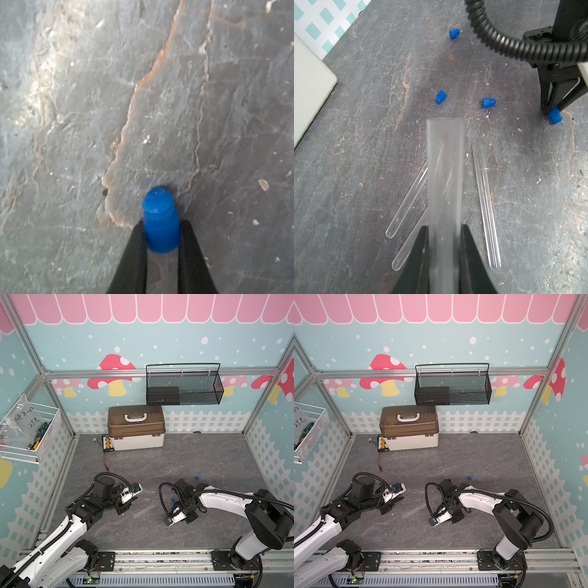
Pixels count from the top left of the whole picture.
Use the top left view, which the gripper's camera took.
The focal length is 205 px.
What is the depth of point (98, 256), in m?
0.10
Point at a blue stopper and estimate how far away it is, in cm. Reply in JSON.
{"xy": [159, 215], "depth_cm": 8.4}
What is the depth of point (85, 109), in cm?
8.6
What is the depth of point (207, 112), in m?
0.09
